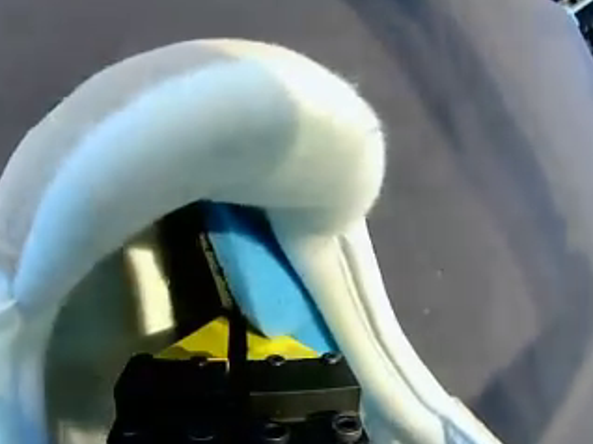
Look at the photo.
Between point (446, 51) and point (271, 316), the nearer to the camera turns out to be point (271, 316).
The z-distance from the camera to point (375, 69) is 21.8cm.
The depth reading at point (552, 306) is 27.2cm.
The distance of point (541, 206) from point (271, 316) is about 28.4cm.
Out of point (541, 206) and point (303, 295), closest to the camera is point (303, 295).
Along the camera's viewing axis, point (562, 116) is 35.8cm out.
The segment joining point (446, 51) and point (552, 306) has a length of 22.2cm.
